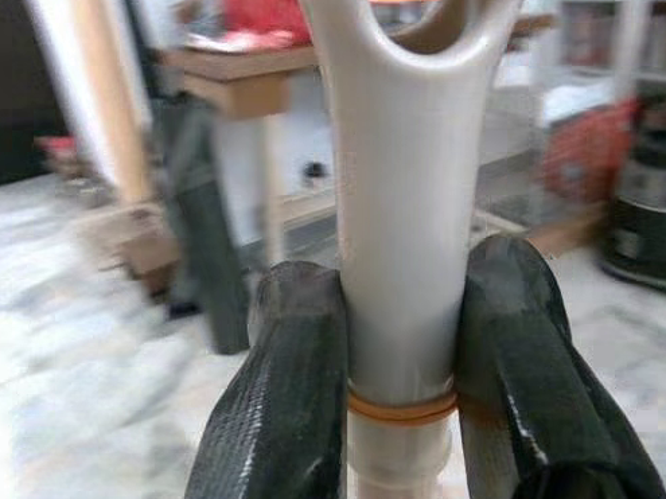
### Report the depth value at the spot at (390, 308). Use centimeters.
8.3

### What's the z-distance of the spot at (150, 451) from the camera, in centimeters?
108.9

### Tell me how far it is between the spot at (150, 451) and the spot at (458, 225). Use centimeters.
115.0

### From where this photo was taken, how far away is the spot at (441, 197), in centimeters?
7.4

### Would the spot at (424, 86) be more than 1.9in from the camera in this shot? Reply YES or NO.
YES

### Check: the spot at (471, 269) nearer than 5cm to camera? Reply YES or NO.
NO

